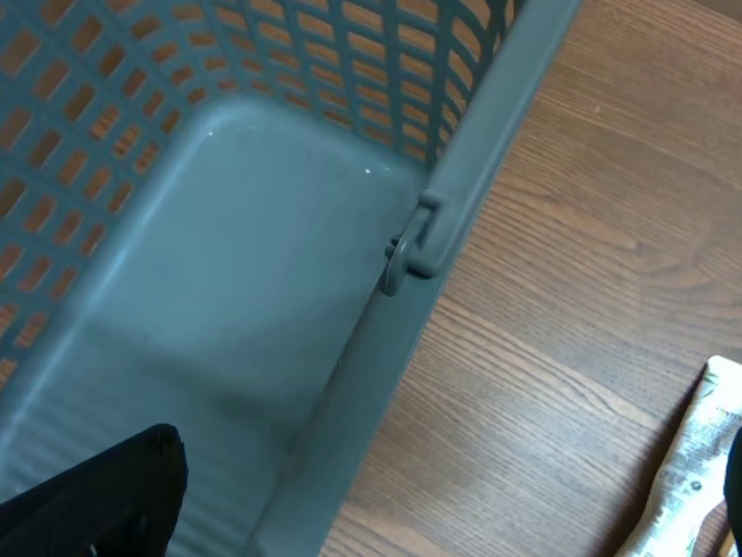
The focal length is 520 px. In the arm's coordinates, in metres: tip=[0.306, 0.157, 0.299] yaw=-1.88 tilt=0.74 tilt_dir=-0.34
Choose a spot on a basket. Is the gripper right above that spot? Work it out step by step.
Basket: pixel (222, 145)
Spot straight below the gripper: (437, 433)
Offset right in the picture ≈ -0.180 m
Offset up in the picture ≈ 0.225 m
Picture right, in the arm's axes = (cos(yaw), sin(yaw)) = (cos(-1.88), sin(-1.88)) = (-0.304, -0.953)
Picture up, in the arm's axes = (-sin(yaw), cos(yaw)) = (0.953, -0.304)
Move = offset right × picture right + offset up × picture up = -0.180 × (-0.304, -0.953) + 0.225 × (0.953, -0.304) = (0.269, 0.103) m
Target = tip + move = (0.306, 0.157) + (0.269, 0.103) = (0.575, 0.260) m
Distance to move = √(0.269² + 0.103²) = 0.288 m
Lined up (within 0.02 m)? 0.288 ≥ 0.02, so no
